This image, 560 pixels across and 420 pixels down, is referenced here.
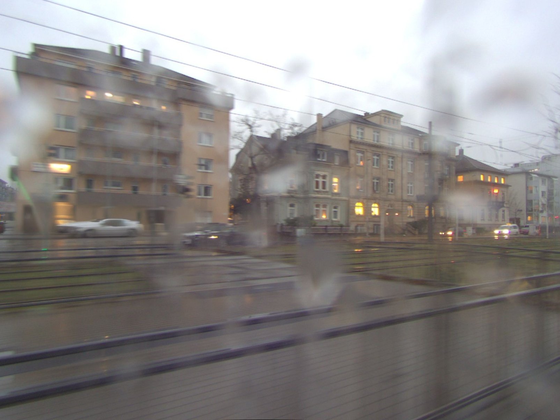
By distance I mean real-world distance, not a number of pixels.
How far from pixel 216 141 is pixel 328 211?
723 inches

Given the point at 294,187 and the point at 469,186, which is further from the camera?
the point at 469,186

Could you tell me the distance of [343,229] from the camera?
46690 millimetres

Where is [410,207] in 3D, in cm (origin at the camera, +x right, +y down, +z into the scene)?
(2243, -43, 6041)

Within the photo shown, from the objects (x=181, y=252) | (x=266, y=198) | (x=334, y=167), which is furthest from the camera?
(x=334, y=167)

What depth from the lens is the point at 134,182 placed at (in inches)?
1370

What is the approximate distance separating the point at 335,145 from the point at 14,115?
40953 millimetres

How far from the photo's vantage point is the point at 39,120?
98.9ft

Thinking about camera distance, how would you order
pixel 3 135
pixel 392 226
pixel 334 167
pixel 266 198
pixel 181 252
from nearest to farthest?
pixel 181 252
pixel 3 135
pixel 266 198
pixel 334 167
pixel 392 226

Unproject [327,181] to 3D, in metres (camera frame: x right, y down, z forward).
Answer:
(6.57, -3.82, 47.75)

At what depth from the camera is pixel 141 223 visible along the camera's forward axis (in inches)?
1383

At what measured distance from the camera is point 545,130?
9347mm

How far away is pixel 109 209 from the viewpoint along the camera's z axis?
33732 millimetres

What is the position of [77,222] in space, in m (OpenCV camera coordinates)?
(-19.26, 1.11, 31.90)

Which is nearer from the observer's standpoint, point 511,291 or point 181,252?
point 511,291

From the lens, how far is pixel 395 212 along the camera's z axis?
57.6 m

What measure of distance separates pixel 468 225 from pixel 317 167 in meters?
33.4

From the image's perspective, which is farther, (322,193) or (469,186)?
(469,186)

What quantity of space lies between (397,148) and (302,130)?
2148 inches

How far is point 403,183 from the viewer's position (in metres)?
59.0

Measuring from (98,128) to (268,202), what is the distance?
21.8 meters

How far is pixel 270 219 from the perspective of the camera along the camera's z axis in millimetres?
45199

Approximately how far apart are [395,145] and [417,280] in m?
52.3
